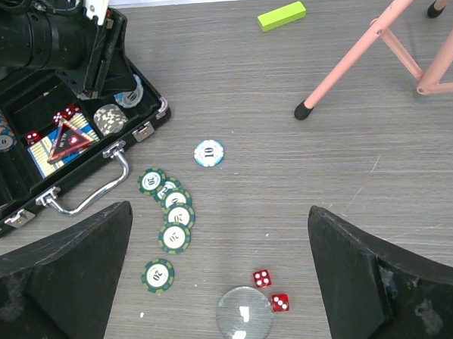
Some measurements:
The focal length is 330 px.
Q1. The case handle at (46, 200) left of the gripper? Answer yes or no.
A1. yes

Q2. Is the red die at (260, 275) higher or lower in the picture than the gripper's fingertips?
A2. lower

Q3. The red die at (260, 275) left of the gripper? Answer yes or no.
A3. no

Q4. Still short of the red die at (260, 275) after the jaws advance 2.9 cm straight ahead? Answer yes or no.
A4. yes

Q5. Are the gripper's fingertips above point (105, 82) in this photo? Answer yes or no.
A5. no

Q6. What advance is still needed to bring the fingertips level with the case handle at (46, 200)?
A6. approx. 16.1 cm

